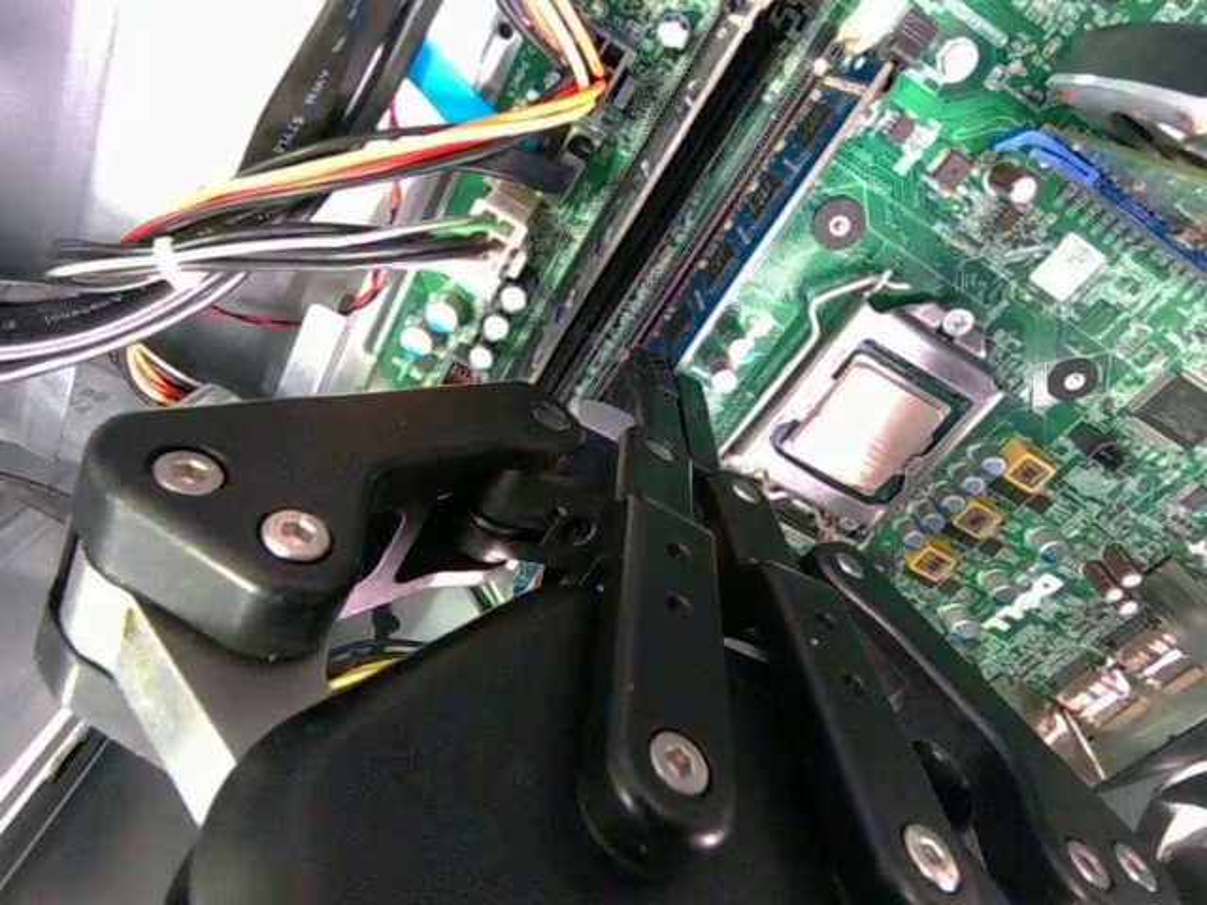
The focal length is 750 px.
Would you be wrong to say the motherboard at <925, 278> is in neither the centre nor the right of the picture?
Yes
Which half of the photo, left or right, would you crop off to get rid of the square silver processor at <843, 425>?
Right
